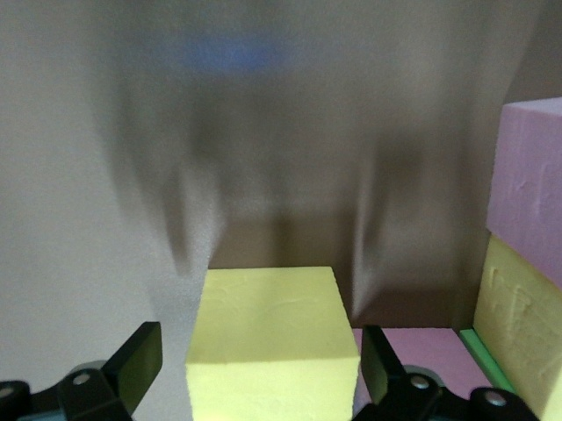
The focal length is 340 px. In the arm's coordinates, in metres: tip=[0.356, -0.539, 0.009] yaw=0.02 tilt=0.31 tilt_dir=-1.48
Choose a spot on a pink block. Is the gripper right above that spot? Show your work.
Pink block: at (527, 184)
Where the gripper would land: (263, 313)
Offset right in the image ≈ 0.108 m
Offset up in the image ≈ 0.078 m
Image right, in the arm's axes = (cos(yaw), sin(yaw)) = (cos(0.02), sin(0.02)) = (1.000, 0.020)
Image up, in the arm's axes = (-sin(yaw), cos(yaw)) = (-0.020, 1.000)
Move = offset right × image right + offset up × image up = 0.108 × (1.000, 0.020) + 0.078 × (-0.020, 1.000) = (0.106, 0.080) m
Target = tip + move = (0.356, -0.539) + (0.106, 0.080) = (0.462, -0.459) m
Length of the move = √(0.106² + 0.080²) = 0.133 m
Lined up (within 0.02 m)? 0.133 ≥ 0.02, so no
